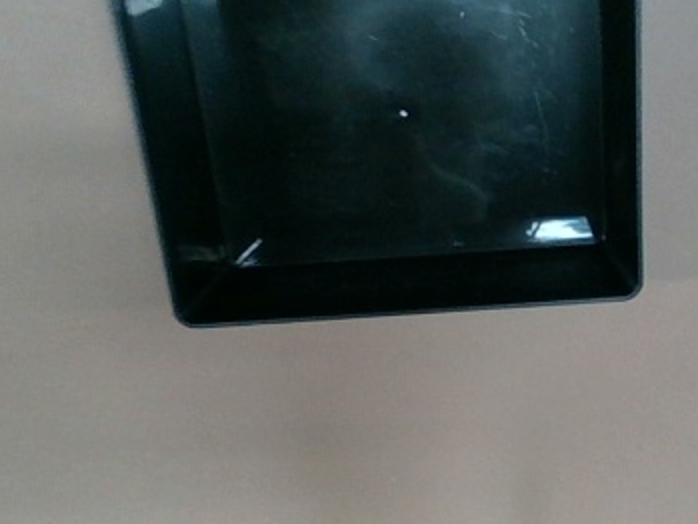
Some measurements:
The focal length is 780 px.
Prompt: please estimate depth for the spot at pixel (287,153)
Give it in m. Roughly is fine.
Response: Approx. 0.60 m

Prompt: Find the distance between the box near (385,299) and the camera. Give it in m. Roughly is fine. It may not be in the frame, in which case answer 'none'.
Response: Approx. 0.55 m

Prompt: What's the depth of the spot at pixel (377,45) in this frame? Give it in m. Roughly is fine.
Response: Approx. 0.57 m

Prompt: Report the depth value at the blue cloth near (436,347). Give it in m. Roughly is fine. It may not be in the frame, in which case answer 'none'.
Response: none

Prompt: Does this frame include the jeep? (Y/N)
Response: N

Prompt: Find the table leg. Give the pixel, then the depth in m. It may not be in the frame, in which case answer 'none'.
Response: none

